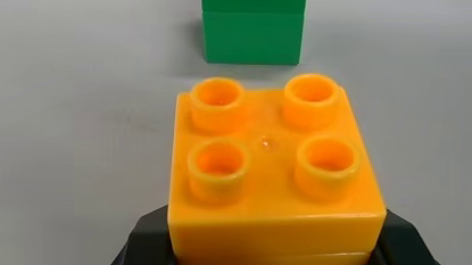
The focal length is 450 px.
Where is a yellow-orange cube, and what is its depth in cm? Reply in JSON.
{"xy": [273, 204], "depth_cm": 6.9}
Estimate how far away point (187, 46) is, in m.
0.163
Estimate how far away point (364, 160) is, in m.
0.075
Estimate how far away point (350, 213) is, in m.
0.067
